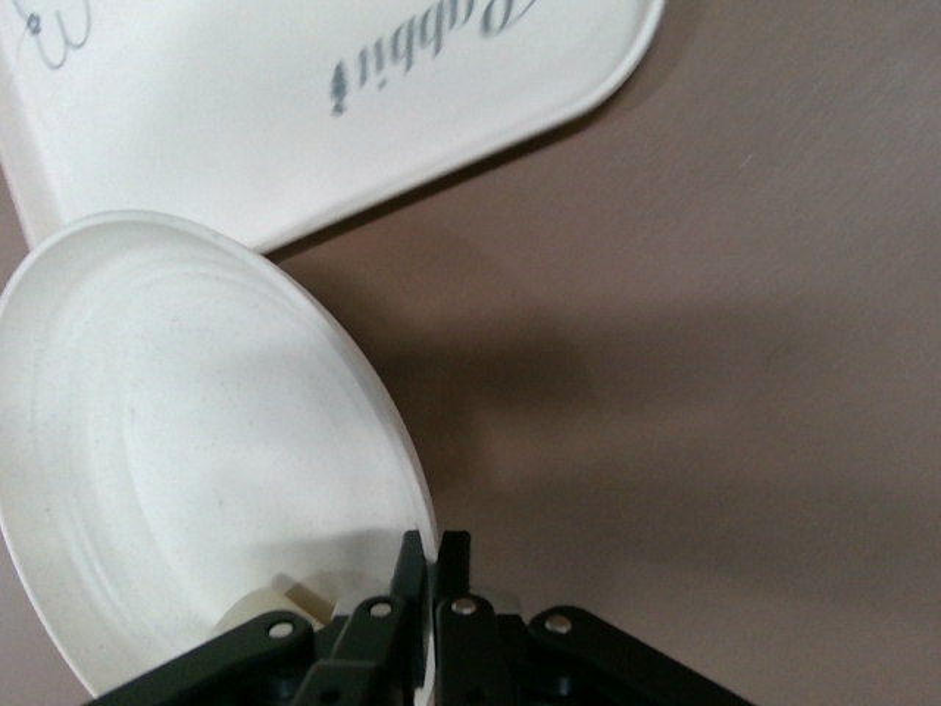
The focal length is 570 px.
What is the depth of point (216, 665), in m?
0.099
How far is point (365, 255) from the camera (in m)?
0.208
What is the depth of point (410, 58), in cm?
18.3
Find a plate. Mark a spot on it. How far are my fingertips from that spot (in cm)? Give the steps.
Where the fingertips would meet: at (436, 562), depth ~ 16.4 cm
Plate: at (208, 449), depth ~ 19.8 cm
Forward = object depth - fingertip depth = 19.8 - 16.4 = 3.4 cm
Right of the fingertips ~ -8.2 cm
Down from the fingertips ~ -2.7 cm
Straight-line distance = sqrt(forward**2 + right**2 + down**2) = sqrt(3.4**2 + (-8.2)**2 + (-2.7)**2) = 9.3 cm
